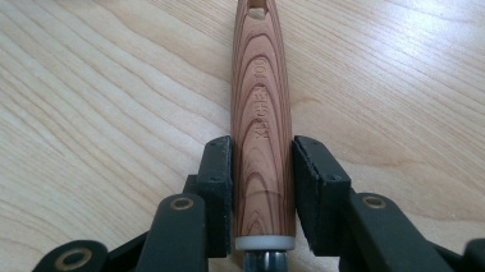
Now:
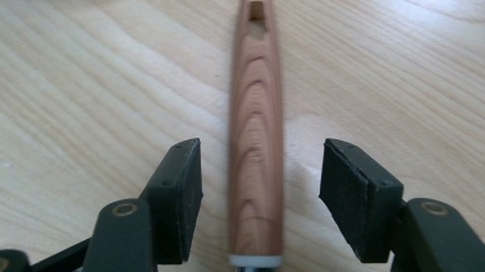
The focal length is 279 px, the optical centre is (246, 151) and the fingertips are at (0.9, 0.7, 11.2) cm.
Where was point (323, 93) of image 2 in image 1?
[323, 82]
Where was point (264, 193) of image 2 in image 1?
[272, 165]
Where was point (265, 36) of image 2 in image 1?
[266, 15]
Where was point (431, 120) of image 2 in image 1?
[434, 108]
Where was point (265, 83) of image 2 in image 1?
[269, 57]
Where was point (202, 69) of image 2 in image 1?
[202, 59]
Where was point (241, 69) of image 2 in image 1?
[242, 47]
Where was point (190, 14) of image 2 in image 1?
[191, 12]
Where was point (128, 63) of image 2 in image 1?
[128, 53]
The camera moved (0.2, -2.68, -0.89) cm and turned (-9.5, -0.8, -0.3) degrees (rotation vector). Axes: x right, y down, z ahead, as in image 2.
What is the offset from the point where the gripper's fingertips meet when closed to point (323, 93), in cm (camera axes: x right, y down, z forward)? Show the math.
Same point in image 1: (323, 82)
Lens distortion: small
Without the rotation = (323, 82) rotated by (9.5, 0.8, 0.3) degrees = (332, 30)
Disparity in y = 30 - 93 = -63 px
Pixels from centre = 30 - 151 = -121 px
Depth = (focal length · move down - pixels from centre · move ahead) / disparity = (279 · (-2.68) - (-121) · (-0.89)) / (-63) = (-747.72 - 107.69) / (-63) = -855.41 / (-63) = 13.6 cm
Right of the camera = (x - centre x) · depth / focal length = (323 - 246) · 13.6 / 279 = 3.8 cm
Down from the camera = (y - centre y) · depth / focal length = (93 - 151) · 13.6 / 279 = -2.8 cm
From the fingertips = (right, down, depth) - fingertips = (3.8, -2.8, 13.6) - (0.9, 0.7, 11.2) = (2.9, -3.5, 2.4) cm
Between the fingers? no
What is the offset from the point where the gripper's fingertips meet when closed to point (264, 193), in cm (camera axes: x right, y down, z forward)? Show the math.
Same point in image 1: (272, 165)
Lens distortion: small
Without the rotation = (272, 165) rotated by (9.5, 0.8, 0.3) degrees = (276, 119)
Disparity in y = 119 - 193 = -74 px
Pixels from centre = 119 - 151 = -32 px
Depth = (focal length · move down - pixels from centre · move ahead) / disparity = (279 · (-2.68) - (-32) · (-0.89)) / (-74) = (-747.72 - 28.48) / (-74) = -776.2 / (-74) = 10.5 cm
Right of the camera = (x - centre x) · depth / focal length = (264 - 246) · 10.5 / 279 = 0.7 cm
Down from the camera = (y - centre y) · depth / focal length = (193 - 151) · 10.5 / 279 = 1.6 cm
From the fingertips = (right, down, depth) - fingertips = (0.7, 1.6, 10.5) - (0.9, 0.7, 11.2) = (-0.2, 0.9, -0.7) cm
Between the fingers? yes
